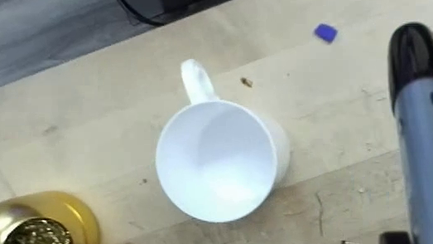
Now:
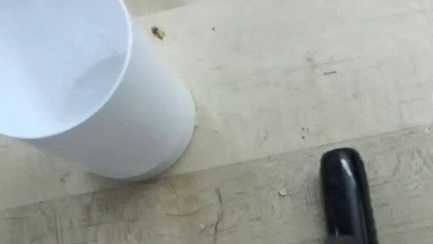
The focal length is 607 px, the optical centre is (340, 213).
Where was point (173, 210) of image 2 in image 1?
[288, 211]
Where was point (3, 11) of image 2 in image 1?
[174, 130]
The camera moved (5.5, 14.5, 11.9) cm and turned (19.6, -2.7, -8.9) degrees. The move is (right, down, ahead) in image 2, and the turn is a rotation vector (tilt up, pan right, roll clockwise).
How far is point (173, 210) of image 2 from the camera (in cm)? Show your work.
Match in image 1: (288, 211)
Lens distortion: small
With the camera's turn undone = (288, 211) rotated by (-19.6, 2.7, 8.9) degrees = (299, 419)
Shift in y = 419 - 210 = 209 px
Pixels from centre = 419 - 213 = 206 px
Depth = (focal length × move down - pixels from centre × move ahead) / shift = (607 × 14.5 - 206 × 11.9) / 209 = (8801.5 - 2451.4) / 209 = 6350.1 / 209 = 30.4 cm
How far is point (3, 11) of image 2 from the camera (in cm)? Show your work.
Match in image 1: (174, 130)
Lens distortion: small
With the camera's turn undone = (174, 130) rotated by (-19.6, 2.7, 8.9) degrees = (202, 316)
Shift in y = 316 - 11 = 305 px
Pixels from centre = 316 - 213 = 103 px
Depth = (focal length × move down - pixels from centre × move ahead) / shift = (607 × 14.5 - 103 × 11.9) / 305 = (8801.5 - 1225.7) / 305 = 7575.8 / 305 = 24.8 cm
